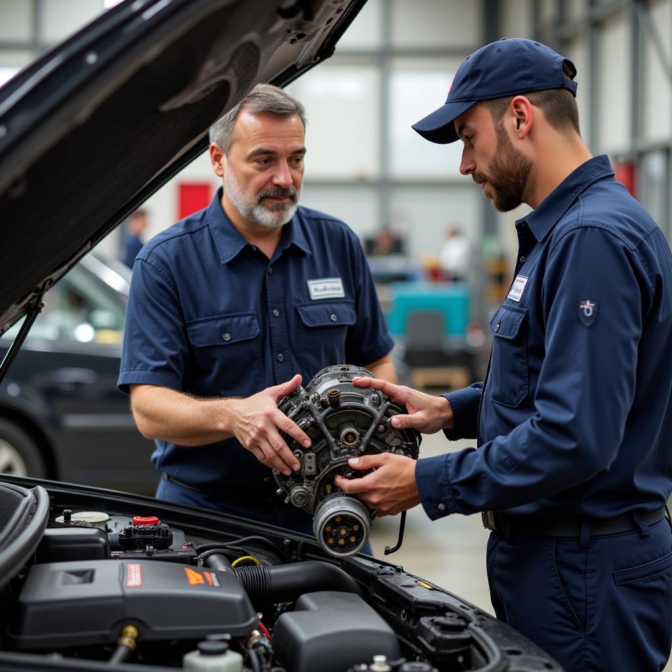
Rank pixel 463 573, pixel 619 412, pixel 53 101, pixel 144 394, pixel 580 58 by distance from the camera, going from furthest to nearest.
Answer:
pixel 580 58 > pixel 463 573 > pixel 144 394 > pixel 619 412 > pixel 53 101

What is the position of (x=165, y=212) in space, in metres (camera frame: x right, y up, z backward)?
(-3.02, 2.18, -16.08)

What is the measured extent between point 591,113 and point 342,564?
39.5ft

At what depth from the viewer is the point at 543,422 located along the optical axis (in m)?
1.51

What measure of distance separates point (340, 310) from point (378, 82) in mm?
14715

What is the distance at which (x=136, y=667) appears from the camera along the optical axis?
1189 millimetres

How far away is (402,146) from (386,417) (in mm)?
15115

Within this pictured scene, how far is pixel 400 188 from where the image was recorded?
54.1ft

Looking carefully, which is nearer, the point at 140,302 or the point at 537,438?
the point at 537,438

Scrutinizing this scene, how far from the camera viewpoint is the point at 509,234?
1574 cm

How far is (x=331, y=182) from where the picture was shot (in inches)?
643

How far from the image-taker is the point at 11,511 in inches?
66.0

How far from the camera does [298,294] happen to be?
245 centimetres

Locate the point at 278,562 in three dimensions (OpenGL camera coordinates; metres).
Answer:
(-0.13, -0.49, -1.98)

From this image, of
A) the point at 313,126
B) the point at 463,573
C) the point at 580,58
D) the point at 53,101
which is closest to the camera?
the point at 53,101

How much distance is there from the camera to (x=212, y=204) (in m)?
2.56

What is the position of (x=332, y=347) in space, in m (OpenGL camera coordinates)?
(-0.01, -0.03, -2.46)

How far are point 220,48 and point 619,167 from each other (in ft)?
35.1

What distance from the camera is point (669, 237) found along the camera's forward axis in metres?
9.84

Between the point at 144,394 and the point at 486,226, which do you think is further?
the point at 486,226

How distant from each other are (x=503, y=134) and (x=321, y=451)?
0.70 metres

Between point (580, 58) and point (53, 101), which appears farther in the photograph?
point (580, 58)

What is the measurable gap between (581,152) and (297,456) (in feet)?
2.66
